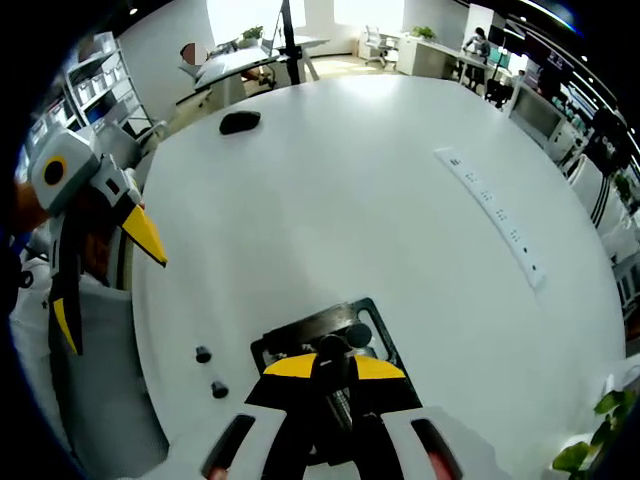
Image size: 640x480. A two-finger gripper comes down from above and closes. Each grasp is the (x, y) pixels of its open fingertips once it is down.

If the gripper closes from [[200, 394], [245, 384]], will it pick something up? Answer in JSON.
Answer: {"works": true}

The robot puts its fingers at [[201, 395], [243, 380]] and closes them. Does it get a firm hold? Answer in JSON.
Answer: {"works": true}

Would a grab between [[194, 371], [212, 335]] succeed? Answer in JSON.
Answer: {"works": true}

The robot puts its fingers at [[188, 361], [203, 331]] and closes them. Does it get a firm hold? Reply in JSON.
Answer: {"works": false, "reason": "slips"}

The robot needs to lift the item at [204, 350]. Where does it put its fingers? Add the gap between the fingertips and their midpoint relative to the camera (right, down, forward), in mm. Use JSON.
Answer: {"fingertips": [[195, 368], [214, 341]], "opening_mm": 46, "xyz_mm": [-142, 113, 191]}

